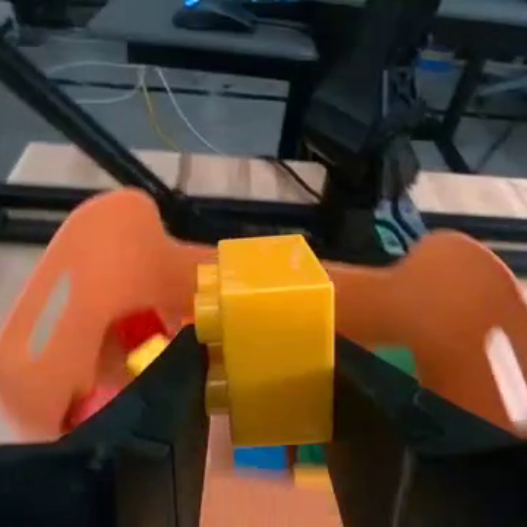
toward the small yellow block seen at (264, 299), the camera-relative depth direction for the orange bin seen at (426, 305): closer
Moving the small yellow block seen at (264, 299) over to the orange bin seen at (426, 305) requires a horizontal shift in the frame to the right.
